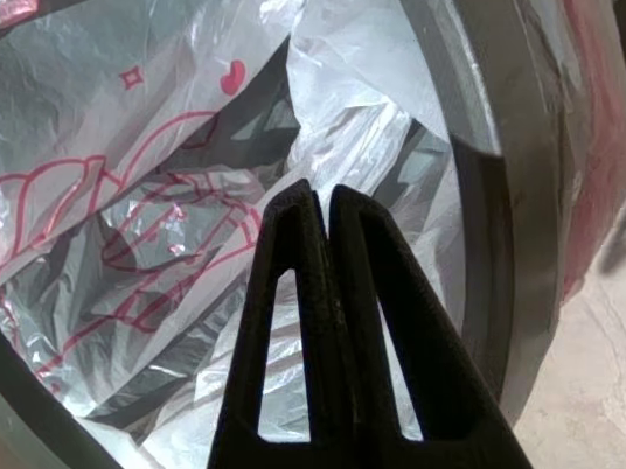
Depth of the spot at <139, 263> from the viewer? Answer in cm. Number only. 31.5
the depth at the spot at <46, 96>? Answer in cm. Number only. 28.7
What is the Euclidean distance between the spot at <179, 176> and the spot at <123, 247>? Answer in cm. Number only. 4.1
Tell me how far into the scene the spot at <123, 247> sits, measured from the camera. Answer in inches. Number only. 12.3
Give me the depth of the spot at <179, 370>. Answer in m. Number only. 0.284
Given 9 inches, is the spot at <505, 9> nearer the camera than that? yes
